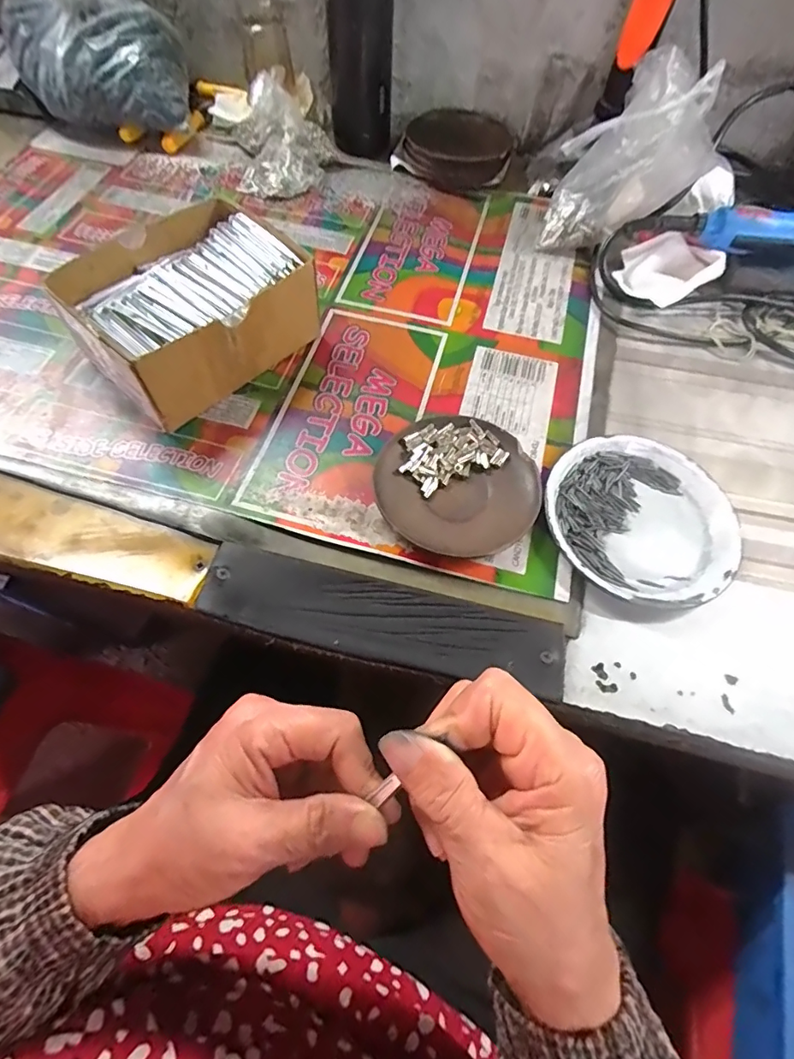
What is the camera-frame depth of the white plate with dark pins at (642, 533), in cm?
36.0
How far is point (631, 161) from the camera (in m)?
0.426
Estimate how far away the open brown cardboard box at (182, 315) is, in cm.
39.2
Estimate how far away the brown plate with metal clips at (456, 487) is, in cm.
36.1
